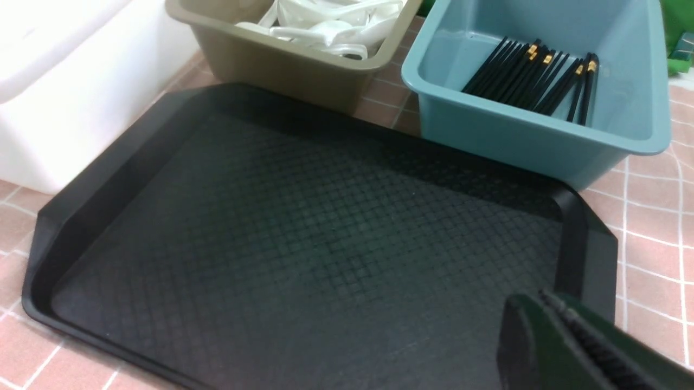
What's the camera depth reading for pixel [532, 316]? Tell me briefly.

It's roughly 9.7 centimetres from the lens.

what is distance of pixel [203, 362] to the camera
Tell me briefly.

Roughly 35.2 centimetres.

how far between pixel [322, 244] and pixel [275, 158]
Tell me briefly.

Roughly 11.4 centimetres.

